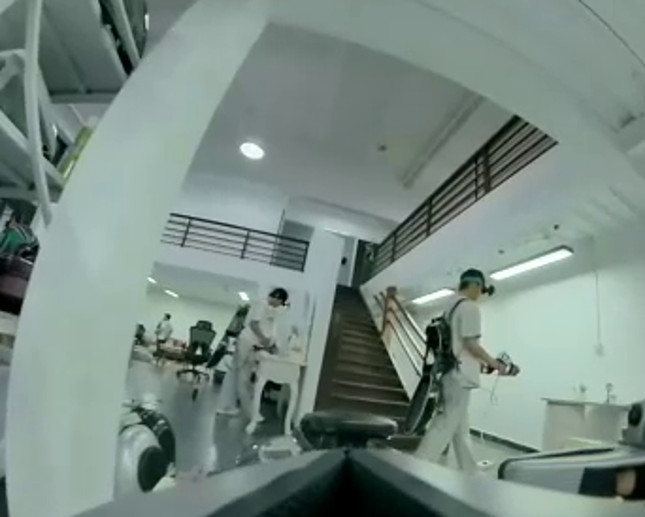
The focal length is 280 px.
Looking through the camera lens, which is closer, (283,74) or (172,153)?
(172,153)

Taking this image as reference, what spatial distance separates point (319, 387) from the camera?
240.6 cm

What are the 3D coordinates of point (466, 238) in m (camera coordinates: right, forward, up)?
(1.751, 3.248, 0.285)

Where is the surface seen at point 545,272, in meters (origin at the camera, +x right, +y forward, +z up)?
(2.910, 3.103, -0.083)

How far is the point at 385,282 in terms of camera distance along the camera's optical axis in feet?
17.569

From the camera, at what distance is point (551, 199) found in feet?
6.754

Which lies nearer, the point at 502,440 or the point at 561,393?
the point at 561,393

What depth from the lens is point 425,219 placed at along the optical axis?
4.687 metres

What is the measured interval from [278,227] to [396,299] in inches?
151.58

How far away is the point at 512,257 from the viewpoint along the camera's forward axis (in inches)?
137.57

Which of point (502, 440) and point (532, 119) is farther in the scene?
point (502, 440)

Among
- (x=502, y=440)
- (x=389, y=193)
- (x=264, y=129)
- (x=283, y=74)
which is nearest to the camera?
(x=502, y=440)

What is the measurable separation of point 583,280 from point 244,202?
7076mm

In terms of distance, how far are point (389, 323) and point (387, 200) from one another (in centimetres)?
419.5

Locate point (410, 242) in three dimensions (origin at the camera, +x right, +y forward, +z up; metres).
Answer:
(1.586, 5.050, 0.319)

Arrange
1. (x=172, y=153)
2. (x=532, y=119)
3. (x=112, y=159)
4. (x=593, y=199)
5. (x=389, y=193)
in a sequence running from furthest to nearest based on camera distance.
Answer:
(x=389, y=193), (x=593, y=199), (x=532, y=119), (x=172, y=153), (x=112, y=159)

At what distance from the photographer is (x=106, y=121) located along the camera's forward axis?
2.288ft

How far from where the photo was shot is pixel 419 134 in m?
5.762

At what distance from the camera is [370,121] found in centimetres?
577.7

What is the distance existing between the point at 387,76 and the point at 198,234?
5.219 m

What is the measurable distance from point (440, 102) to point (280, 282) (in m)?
5.112

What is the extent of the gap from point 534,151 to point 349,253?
577.7 centimetres

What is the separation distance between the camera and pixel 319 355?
251.8 cm
